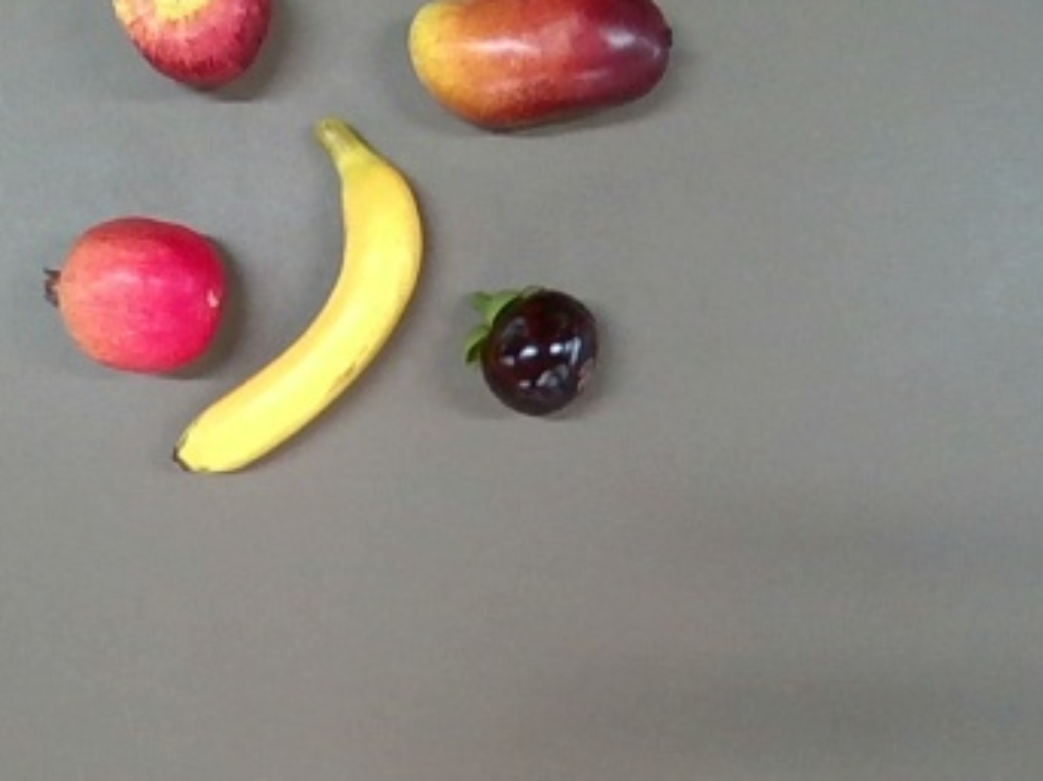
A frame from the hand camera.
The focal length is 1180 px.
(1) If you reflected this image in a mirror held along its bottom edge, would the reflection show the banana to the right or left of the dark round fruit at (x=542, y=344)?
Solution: left
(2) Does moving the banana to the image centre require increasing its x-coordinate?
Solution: yes
